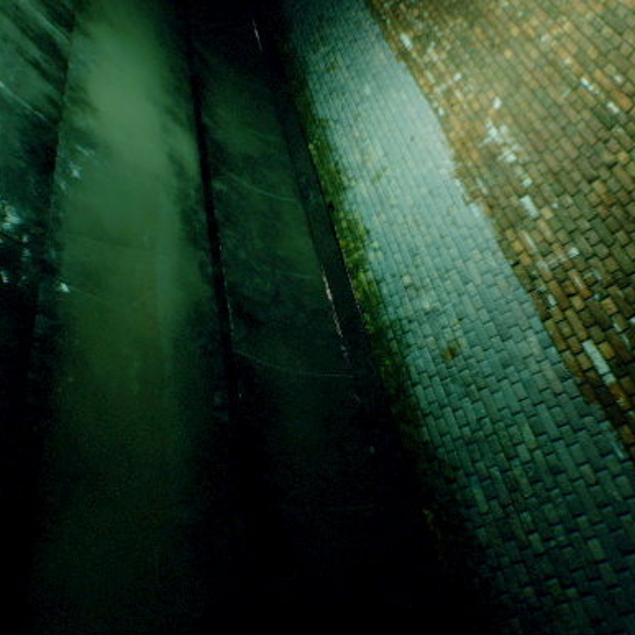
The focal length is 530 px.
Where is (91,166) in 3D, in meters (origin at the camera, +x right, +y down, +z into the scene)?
(-1.78, -1.20, 4.16)

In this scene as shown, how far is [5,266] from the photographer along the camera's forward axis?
2887 mm

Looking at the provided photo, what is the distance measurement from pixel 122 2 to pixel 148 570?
621 centimetres

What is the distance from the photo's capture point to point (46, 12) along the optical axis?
4436 millimetres

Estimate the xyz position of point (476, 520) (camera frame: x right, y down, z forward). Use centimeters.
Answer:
(127, 161, 419)

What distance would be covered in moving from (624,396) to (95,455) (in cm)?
363

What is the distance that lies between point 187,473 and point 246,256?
2.48 meters

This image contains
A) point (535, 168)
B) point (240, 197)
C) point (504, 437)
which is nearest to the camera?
point (504, 437)

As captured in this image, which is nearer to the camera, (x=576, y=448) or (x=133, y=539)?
(x=133, y=539)

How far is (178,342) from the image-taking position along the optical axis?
13.2 ft

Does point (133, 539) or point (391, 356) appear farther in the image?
point (391, 356)

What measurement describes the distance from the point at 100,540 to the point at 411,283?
3682mm

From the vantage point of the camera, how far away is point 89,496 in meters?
2.81

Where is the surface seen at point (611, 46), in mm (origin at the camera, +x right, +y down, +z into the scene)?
(2626, -2422, 4541)

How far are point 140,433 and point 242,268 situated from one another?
2235 mm

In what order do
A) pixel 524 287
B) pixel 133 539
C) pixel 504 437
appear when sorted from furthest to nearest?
pixel 524 287, pixel 504 437, pixel 133 539

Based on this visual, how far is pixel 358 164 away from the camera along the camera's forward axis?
21.4 ft

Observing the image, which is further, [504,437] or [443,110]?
[443,110]

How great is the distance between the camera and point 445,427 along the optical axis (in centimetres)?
462

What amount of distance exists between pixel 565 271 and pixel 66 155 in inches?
163

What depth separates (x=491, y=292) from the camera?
4.82 m

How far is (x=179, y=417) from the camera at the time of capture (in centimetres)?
364

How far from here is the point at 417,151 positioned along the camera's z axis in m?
6.02
